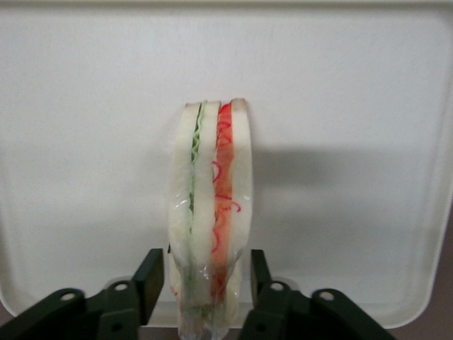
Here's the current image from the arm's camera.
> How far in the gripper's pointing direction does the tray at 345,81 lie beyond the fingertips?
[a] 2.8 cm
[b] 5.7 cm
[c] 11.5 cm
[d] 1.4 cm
b
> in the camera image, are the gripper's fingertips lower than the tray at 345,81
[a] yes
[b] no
a
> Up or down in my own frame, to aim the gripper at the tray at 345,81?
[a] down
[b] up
b
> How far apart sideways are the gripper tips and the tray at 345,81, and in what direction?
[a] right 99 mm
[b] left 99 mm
a
